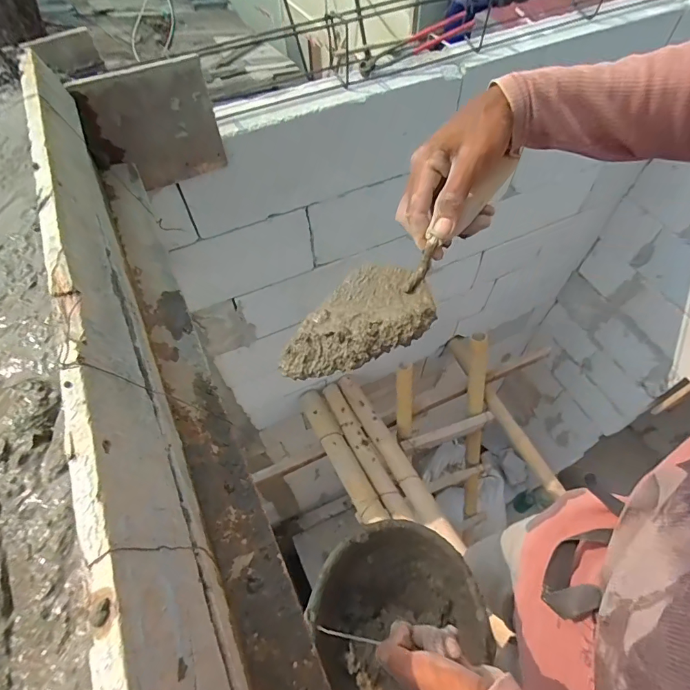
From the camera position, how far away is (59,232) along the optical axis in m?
0.338

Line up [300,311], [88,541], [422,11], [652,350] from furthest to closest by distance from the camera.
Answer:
[652,350]
[300,311]
[422,11]
[88,541]

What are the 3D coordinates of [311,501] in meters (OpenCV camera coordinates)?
(-0.208, 0.957, 2.570)

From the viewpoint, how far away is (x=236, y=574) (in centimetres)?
36.2

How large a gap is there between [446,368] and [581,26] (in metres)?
1.318

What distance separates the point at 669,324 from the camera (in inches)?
57.78

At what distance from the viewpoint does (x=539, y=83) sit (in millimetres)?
334

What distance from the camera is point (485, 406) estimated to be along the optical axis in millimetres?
1587

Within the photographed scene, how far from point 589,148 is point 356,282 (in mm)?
234

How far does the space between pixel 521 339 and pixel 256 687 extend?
1.886 m

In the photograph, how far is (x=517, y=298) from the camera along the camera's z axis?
170.4 centimetres

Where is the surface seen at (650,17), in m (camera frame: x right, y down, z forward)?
(0.672, -0.722, 0.923)

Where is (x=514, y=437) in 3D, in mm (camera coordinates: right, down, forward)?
(620, 339, 1531)

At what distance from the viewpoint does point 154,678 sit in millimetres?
198

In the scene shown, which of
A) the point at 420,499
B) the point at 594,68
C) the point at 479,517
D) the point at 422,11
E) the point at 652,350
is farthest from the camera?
the point at 479,517

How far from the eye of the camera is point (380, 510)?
4.167 ft

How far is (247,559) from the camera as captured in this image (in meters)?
0.371

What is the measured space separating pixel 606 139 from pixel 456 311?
4.251ft

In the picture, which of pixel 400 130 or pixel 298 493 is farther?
pixel 298 493

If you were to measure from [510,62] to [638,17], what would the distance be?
351 mm

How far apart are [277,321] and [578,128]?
2.909 feet

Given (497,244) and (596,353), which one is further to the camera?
(596,353)
